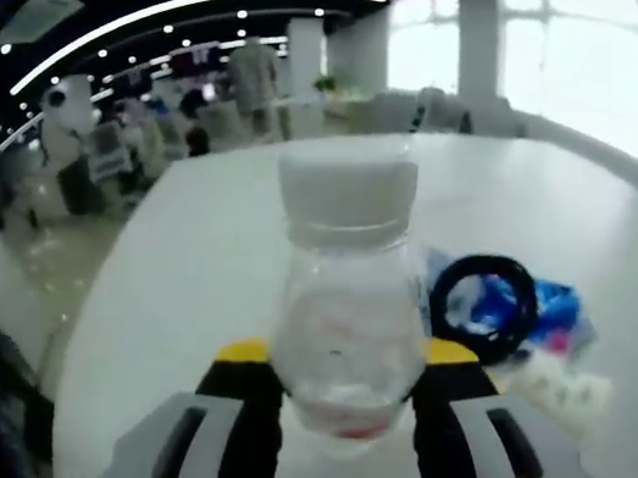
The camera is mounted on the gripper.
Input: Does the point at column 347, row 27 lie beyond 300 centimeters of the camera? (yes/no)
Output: yes
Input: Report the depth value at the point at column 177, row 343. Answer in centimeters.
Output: ~21.8 centimeters
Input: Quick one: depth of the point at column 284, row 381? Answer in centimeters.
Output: ~8.1 centimeters
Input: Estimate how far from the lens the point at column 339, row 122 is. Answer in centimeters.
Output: ~311.8 centimeters
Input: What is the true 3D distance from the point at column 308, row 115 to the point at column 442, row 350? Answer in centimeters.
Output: ~317.2 centimeters
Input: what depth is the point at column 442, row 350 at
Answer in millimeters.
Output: ~86 millimeters
